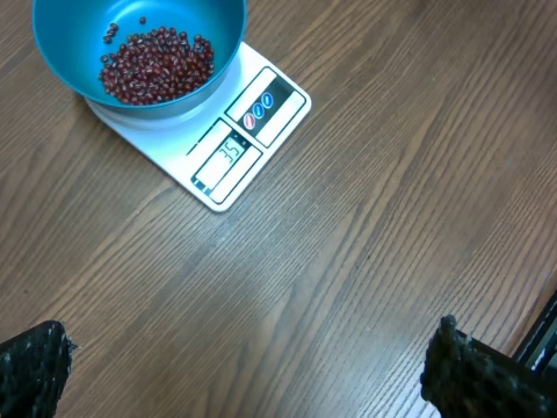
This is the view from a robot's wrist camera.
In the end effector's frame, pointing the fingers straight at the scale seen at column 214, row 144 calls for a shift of 3.8 cm to the left and 3.1 cm down.
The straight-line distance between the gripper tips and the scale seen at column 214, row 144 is 28.7 cm.
